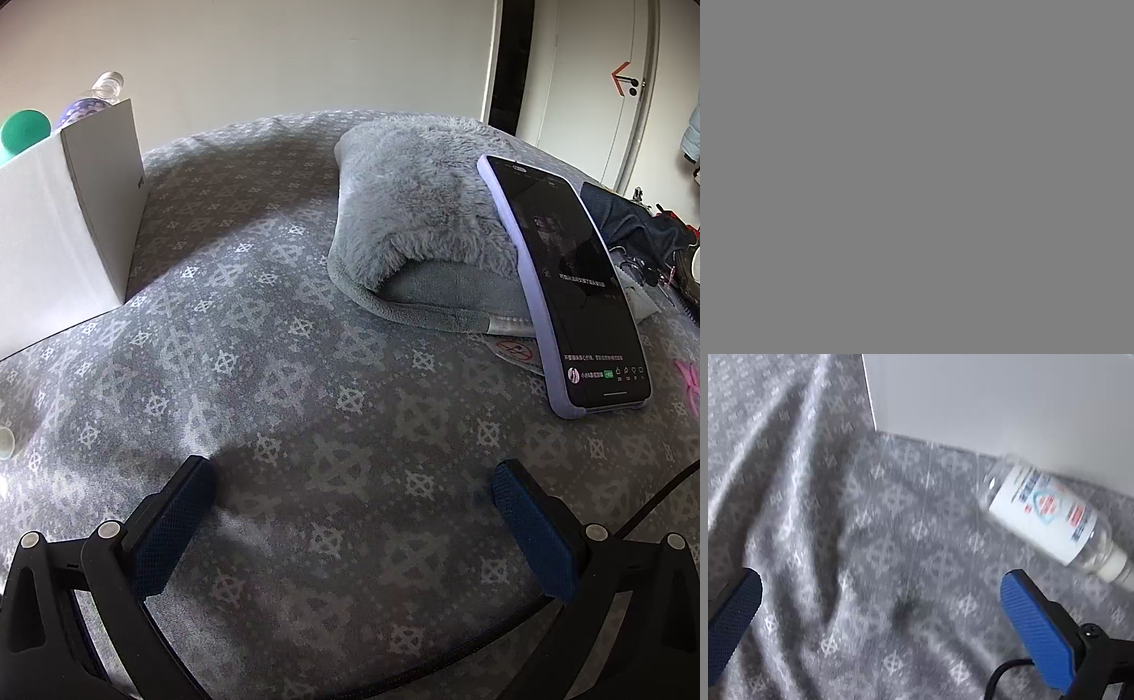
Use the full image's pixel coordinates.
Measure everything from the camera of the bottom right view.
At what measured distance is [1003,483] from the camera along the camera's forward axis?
0.504 ft

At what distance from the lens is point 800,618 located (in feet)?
0.47

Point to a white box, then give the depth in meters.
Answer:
(1036, 410), 0.150 meters

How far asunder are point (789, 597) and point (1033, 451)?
178mm

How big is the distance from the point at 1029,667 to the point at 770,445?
0.23 meters

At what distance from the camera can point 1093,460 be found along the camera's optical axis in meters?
0.17

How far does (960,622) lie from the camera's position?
5.83 inches

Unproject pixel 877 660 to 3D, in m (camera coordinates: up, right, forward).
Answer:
(-0.069, -0.020, 0.135)

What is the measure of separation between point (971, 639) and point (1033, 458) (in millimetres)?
124

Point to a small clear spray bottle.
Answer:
[1055,517]

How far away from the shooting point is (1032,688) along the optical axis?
0.418 feet

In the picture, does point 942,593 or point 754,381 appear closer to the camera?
point 942,593

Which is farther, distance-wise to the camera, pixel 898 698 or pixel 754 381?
pixel 754 381

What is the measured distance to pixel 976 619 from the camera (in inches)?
5.87

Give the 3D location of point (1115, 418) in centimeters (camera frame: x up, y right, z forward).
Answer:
(5.6, 11.8, 13.2)

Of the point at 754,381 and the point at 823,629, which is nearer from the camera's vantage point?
the point at 823,629

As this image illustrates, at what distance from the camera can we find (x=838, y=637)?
0.14 metres

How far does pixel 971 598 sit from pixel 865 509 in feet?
0.27

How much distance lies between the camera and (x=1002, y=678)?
131 mm
